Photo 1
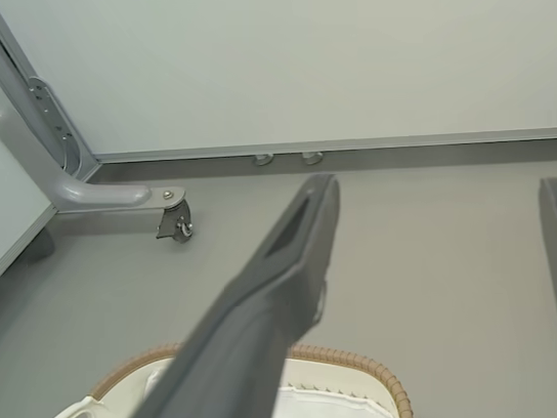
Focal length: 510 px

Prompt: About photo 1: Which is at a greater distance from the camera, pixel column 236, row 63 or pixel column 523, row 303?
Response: My answer is pixel column 236, row 63.

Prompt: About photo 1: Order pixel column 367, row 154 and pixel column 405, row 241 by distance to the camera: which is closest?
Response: Pixel column 405, row 241 is closer.

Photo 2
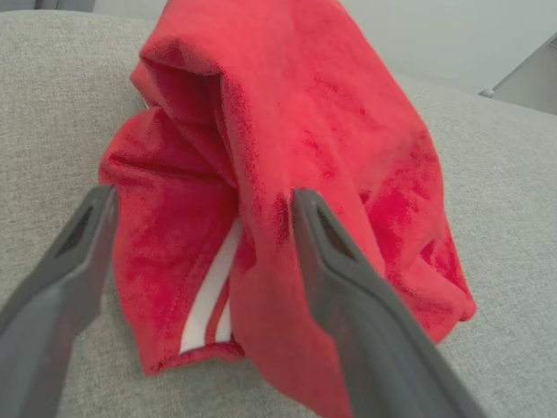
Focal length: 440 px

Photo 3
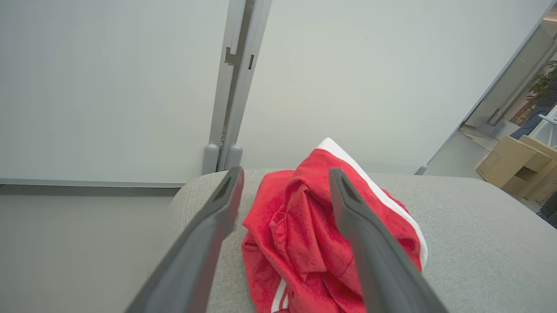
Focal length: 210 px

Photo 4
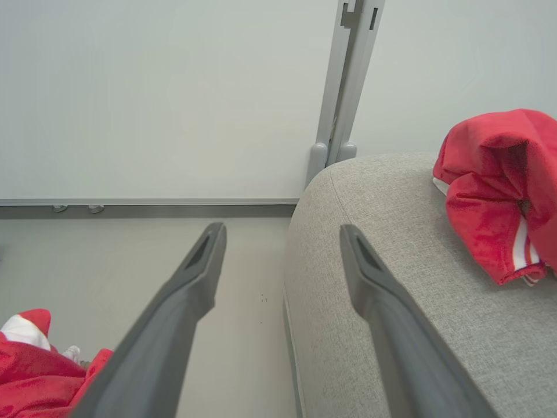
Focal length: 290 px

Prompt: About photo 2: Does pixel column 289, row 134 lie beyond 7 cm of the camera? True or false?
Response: true

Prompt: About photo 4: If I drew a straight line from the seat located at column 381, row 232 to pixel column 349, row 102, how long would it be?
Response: Approximately 41.7 cm.

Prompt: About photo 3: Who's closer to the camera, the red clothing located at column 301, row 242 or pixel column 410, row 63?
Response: The red clothing located at column 301, row 242 is closer to the camera.

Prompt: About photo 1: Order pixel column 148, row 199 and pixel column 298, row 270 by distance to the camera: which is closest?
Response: Pixel column 298, row 270 is closer to the camera.

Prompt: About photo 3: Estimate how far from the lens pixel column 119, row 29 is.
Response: Estimated at 41.3 cm.

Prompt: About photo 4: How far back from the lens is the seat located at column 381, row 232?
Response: 27.9 cm from the camera.

